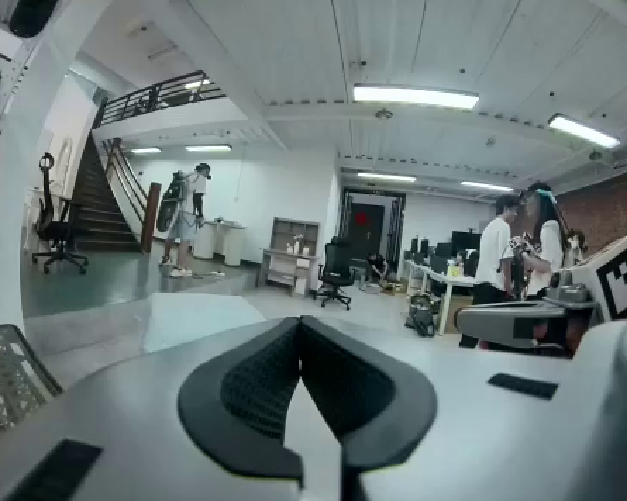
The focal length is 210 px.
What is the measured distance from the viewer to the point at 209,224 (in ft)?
12.762

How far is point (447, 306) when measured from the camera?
2.641 meters

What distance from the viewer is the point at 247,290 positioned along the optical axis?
346.0cm

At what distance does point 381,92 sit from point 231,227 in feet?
10.576

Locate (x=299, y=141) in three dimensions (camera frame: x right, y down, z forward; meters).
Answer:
(-0.262, -2.163, 3.889)

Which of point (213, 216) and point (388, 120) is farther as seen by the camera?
point (213, 216)

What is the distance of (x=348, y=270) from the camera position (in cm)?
377.2

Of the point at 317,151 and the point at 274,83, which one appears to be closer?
the point at 274,83

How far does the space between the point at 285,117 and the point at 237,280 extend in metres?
2.517

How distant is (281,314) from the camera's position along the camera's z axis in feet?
9.111

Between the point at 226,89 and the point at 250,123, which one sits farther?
the point at 250,123

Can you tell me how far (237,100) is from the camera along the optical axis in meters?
2.250

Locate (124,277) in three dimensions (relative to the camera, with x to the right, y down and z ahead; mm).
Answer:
(-2025, 368, 1856)

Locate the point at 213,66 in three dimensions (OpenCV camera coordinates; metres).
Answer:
(-1.017, -1.872, 1.576)

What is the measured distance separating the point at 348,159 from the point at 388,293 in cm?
320.6

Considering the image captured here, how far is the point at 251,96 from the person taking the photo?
2321 mm

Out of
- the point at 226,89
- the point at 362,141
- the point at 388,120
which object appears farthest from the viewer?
the point at 362,141

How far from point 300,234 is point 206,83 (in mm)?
3562

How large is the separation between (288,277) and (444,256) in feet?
8.622

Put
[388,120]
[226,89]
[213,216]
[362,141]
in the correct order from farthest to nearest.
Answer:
[213,216] → [362,141] → [388,120] → [226,89]

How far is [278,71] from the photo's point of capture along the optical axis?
193.5 centimetres

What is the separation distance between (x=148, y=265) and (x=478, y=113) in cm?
499.2

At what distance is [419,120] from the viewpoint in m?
2.335
